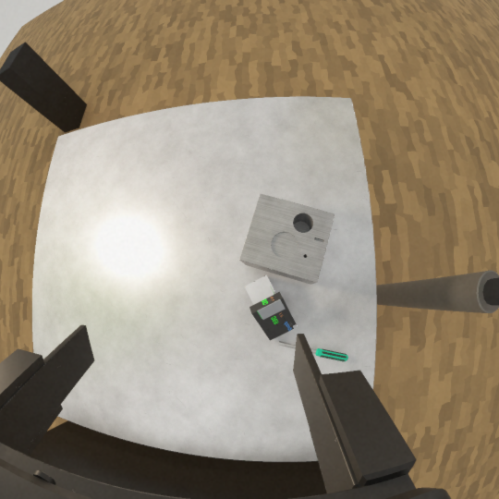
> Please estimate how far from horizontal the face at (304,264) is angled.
0 degrees.
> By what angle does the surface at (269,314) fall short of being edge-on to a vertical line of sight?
47 degrees.
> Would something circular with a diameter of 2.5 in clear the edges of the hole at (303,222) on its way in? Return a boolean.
False
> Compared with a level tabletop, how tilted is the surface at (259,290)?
0 degrees.
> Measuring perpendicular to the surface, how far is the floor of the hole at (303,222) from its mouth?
2.0 in.
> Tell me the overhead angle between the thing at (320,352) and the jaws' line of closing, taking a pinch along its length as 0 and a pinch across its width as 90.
15 degrees.
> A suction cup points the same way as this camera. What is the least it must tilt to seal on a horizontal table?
11 degrees.
